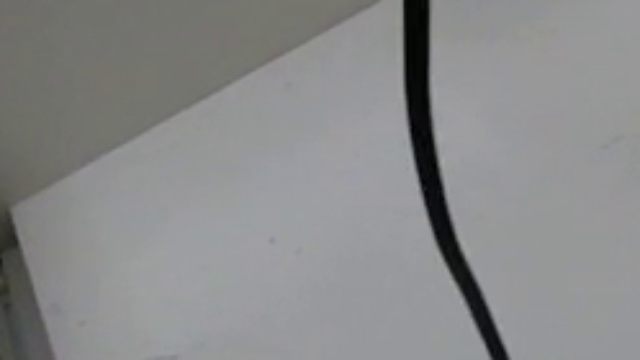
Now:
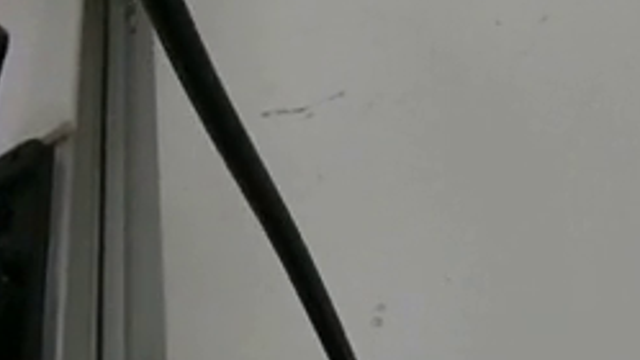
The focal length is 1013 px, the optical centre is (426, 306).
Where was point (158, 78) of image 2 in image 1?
[51, 338]
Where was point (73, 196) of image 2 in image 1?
out of view
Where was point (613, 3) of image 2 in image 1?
[371, 282]
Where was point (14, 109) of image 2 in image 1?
out of view
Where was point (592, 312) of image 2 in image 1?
out of view
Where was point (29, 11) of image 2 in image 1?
out of view
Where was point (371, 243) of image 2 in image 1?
out of view
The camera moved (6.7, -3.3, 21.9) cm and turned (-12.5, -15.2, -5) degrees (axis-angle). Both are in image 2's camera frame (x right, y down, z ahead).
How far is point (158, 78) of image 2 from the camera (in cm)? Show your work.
In image 1: (51, 338)
Lens distortion: small
Without the rotation = (51, 338) rotated by (12.5, 15.2, 5) degrees = (340, 98)
Disparity in x = 340 - 158 = 182 px
Pixels from centre = 340 - 426 = -86 px
Depth = (focal length · move right - pixels from centre · move ahead) / disparity = (1013 · 6.7 - (-86) · 21.9) / 182 = (6787.1 - (-1883.4)) / 182 = 8670.5 / 182 = 47.6 cm
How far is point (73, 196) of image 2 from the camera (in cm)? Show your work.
In image 1: out of view, so can't triangulate
Depth by eye ≈ 44.9 cm
